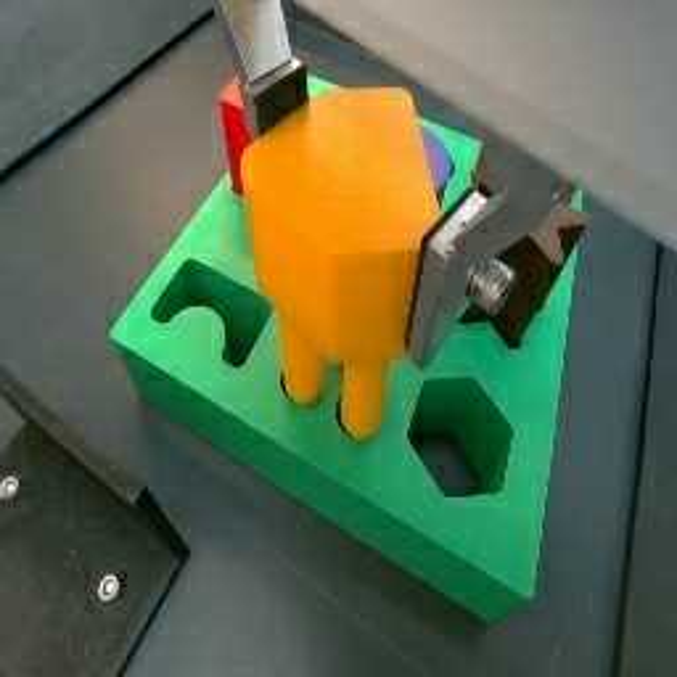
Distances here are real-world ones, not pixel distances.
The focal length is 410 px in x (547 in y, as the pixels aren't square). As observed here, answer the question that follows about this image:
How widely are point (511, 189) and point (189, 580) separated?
209mm

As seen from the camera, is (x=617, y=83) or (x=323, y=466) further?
(x=323, y=466)

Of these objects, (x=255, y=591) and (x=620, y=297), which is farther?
(x=620, y=297)

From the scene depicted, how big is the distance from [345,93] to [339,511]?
0.490ft

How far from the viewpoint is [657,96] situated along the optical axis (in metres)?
0.05

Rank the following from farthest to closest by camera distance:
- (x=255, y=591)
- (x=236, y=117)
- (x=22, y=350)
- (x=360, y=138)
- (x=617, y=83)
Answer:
1. (x=22, y=350)
2. (x=236, y=117)
3. (x=255, y=591)
4. (x=360, y=138)
5. (x=617, y=83)

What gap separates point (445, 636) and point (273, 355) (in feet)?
0.46

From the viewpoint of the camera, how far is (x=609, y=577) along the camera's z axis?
0.22 metres

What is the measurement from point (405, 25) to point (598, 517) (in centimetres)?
24.9

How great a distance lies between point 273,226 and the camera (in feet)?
0.43

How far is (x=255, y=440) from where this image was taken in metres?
0.21

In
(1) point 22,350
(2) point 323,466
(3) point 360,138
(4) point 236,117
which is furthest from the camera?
(1) point 22,350

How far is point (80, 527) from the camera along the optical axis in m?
0.22

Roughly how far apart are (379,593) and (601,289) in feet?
0.81

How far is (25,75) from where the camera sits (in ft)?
1.17

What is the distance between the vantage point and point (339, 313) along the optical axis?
0.427ft

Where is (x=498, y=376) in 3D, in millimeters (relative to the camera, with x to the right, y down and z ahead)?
(90, 15, 220)

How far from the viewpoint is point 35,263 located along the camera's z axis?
307 mm

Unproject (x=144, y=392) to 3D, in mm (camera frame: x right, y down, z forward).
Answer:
(-115, 25, 254)

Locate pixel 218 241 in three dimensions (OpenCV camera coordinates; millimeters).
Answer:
(-70, -45, 255)

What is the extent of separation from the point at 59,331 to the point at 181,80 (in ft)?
0.79

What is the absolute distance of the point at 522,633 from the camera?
211mm
